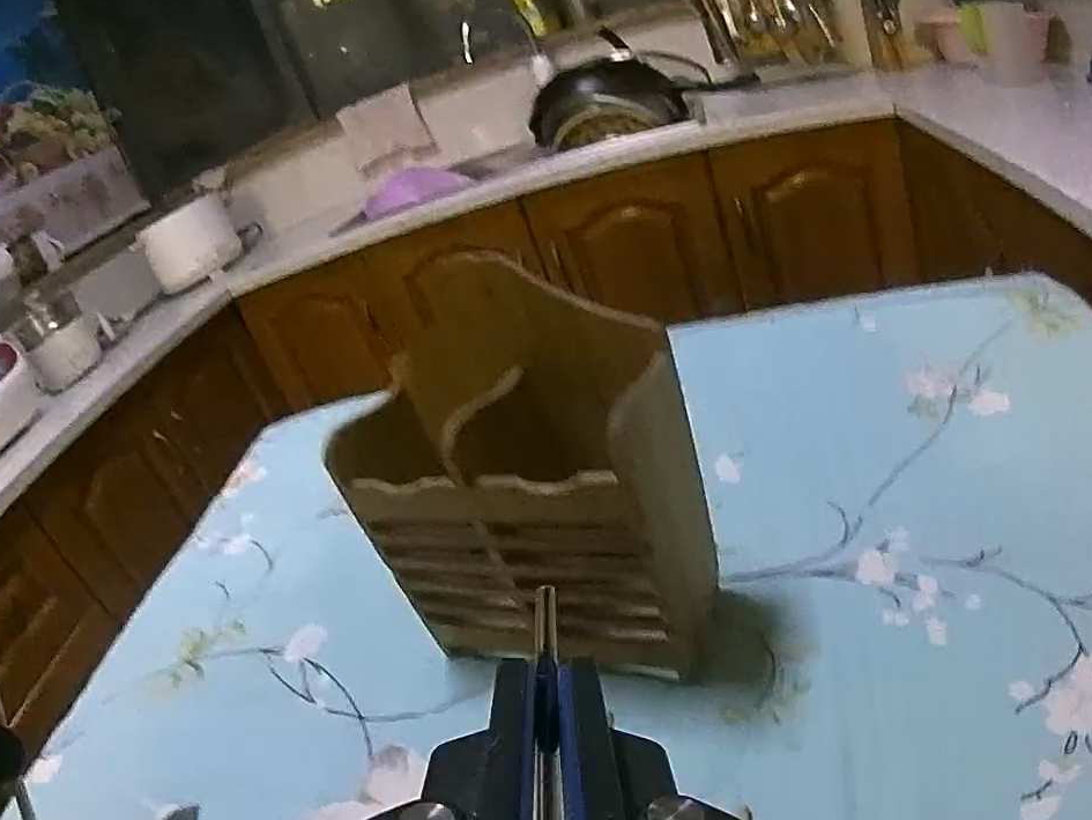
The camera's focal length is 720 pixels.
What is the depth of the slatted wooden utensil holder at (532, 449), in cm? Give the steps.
True size ≈ 16.4 cm
Edges: (330, 437), (700, 478)
Size in pixels = √((700 - 330)² + (478 - 437)²) = 372 px
Distance = focal length × true size / size in pixels = 720 × 16.4 / 372 = 31.7 cm
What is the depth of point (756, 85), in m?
1.282
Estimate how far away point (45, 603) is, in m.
0.946
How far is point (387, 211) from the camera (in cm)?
142.7
